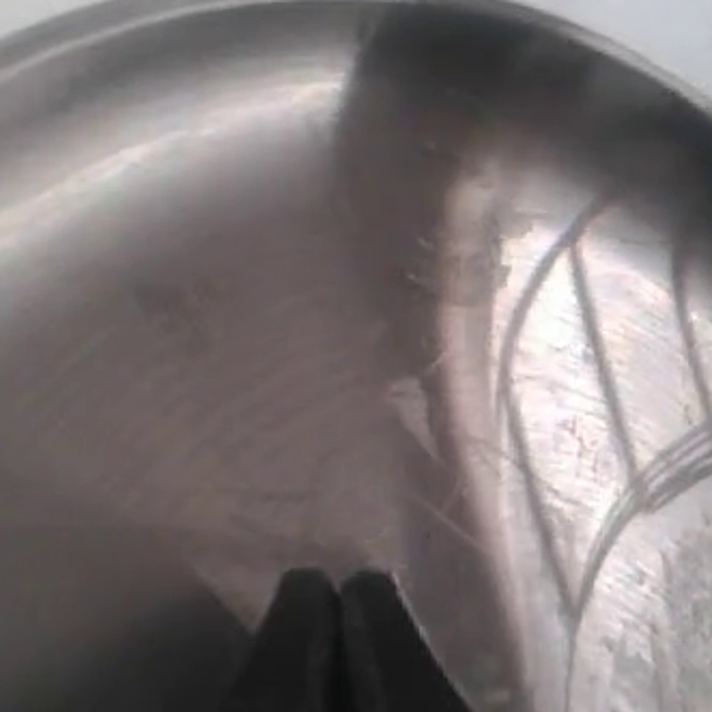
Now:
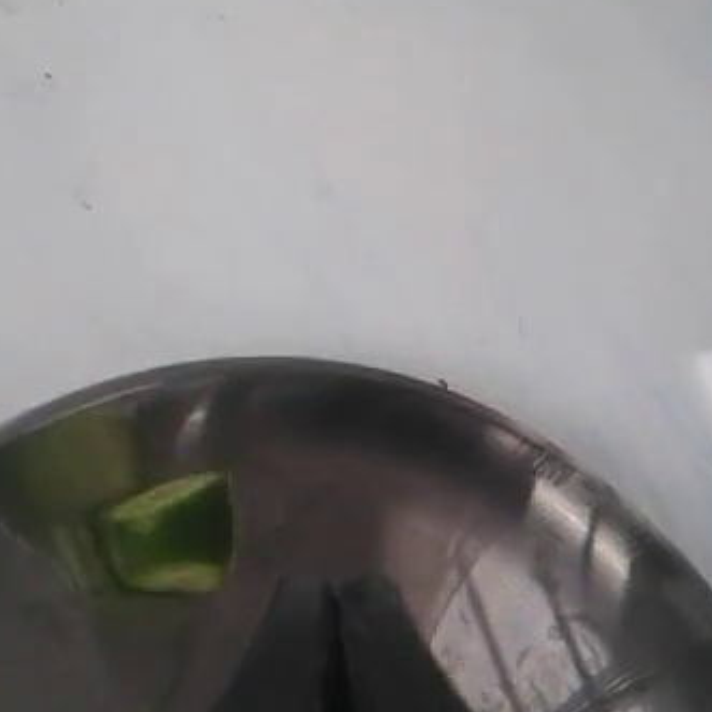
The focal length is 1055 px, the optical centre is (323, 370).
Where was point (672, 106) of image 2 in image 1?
out of view
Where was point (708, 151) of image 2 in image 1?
out of view
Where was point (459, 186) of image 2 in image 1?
out of view
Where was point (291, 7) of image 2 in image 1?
out of view
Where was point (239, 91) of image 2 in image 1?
out of view
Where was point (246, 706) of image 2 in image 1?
on the gripper
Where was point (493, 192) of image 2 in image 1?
out of view
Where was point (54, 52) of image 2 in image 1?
out of view
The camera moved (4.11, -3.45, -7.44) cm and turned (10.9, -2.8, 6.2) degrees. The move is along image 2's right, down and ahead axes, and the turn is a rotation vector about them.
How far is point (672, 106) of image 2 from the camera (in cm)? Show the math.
In image 1: out of view, so can't triangulate
Estimated depth ~ 40.7 cm
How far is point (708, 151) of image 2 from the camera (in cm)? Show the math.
In image 1: out of view, so can't triangulate
Estimated depth ~ 40.5 cm
